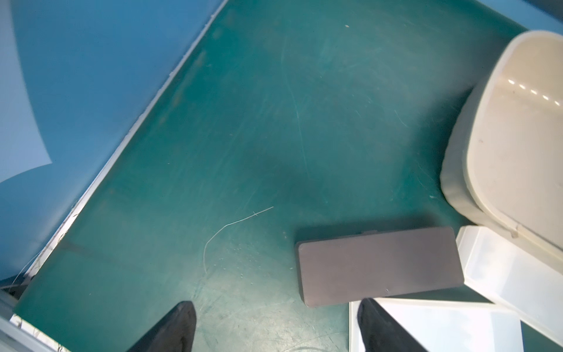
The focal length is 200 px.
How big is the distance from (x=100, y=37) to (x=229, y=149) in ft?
0.558

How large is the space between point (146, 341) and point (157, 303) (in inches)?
8.00

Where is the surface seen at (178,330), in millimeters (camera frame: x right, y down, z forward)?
(-39, 54, 76)

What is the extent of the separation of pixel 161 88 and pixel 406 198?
357mm

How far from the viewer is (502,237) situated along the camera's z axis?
242 millimetres

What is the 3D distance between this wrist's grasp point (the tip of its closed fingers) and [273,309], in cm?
16.3

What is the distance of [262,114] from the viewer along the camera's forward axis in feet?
0.874

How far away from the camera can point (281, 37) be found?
0.289m

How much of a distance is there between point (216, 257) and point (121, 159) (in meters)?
0.168

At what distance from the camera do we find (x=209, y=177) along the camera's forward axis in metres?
0.250

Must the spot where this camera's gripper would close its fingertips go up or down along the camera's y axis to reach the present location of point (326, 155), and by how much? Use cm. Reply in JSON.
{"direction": "up", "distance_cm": 8.3}

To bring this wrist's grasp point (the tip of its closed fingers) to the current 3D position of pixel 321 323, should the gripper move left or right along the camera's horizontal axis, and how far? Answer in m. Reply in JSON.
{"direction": "right", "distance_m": 0.051}

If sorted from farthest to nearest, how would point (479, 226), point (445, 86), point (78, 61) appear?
point (445, 86) → point (479, 226) → point (78, 61)

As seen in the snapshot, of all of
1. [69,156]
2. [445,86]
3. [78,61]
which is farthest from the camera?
[445,86]

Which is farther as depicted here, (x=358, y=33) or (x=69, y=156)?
(x=358, y=33)

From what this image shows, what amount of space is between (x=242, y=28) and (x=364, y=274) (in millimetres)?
355

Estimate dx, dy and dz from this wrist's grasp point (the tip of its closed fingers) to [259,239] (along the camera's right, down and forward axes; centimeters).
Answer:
(-2.4, 1.6, 14.7)

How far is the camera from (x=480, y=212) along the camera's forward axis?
0.761ft

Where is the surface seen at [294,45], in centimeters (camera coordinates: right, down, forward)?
(2.3, -18.8, 28.8)

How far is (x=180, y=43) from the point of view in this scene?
0.274 m

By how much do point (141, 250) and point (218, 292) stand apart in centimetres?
10.3

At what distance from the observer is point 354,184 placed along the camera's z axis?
0.259 metres

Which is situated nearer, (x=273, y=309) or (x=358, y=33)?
(x=273, y=309)

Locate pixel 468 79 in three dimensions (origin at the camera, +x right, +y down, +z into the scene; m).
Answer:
(0.282, -0.143, 0.292)

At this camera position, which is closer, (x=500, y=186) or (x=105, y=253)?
(x=105, y=253)

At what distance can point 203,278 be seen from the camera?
23.3 centimetres

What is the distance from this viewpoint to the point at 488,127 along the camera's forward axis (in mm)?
283
